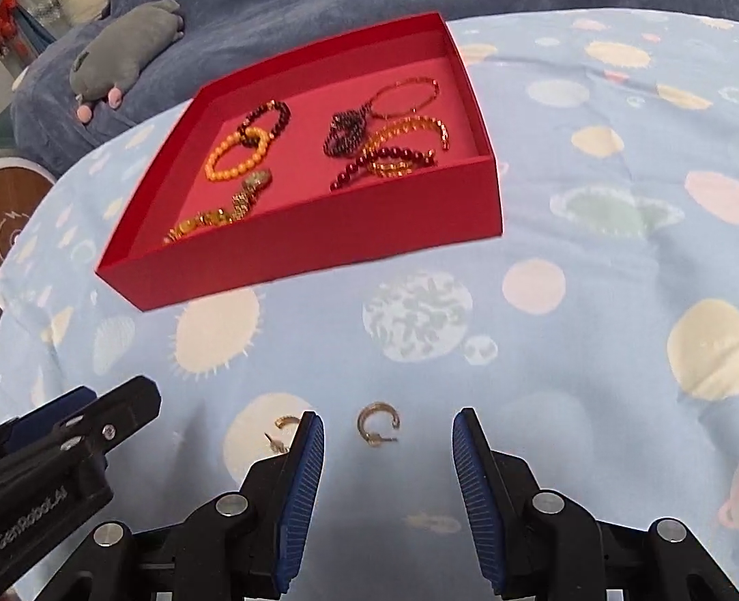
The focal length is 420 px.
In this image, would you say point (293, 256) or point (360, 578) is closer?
point (360, 578)

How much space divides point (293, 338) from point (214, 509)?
0.137 m

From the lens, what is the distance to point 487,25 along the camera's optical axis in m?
0.378

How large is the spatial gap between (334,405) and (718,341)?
0.168 meters

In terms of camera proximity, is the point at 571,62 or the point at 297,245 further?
the point at 571,62

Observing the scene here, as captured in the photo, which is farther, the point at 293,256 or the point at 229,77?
the point at 229,77

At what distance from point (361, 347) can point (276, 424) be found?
5.3 cm

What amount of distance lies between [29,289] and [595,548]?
55.0cm

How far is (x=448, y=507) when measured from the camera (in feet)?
0.462

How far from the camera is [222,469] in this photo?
0.179 meters

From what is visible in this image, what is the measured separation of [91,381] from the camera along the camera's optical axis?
0.806 feet

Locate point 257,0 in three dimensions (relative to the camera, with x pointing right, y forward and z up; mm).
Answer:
(-349, 1022, 918)

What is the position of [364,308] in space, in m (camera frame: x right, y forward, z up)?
(-0.002, 0.205, -0.004)

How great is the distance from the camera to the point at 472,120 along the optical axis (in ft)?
0.758

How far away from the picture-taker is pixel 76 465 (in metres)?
0.086

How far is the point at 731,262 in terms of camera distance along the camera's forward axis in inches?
5.86

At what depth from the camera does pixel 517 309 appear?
17.8cm

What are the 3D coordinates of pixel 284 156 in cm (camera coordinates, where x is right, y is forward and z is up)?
(-6.7, 31.5, 11.3)

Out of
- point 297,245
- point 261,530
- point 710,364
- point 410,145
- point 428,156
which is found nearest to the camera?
point 261,530

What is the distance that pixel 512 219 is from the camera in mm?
209

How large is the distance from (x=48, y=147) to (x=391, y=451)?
54.37 inches

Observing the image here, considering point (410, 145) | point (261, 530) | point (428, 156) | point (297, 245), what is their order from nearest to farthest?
point (261, 530)
point (297, 245)
point (428, 156)
point (410, 145)

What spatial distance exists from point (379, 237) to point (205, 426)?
129mm
